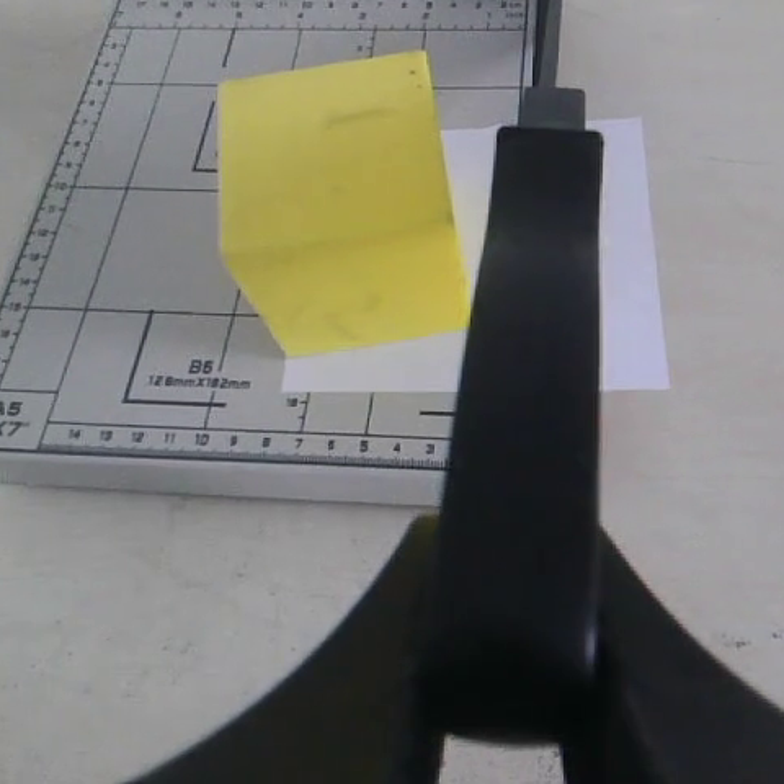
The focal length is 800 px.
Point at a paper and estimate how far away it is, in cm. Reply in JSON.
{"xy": [337, 227], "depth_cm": 20.6}
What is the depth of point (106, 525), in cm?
27.4
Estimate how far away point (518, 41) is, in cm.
31.7
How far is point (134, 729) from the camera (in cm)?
24.5
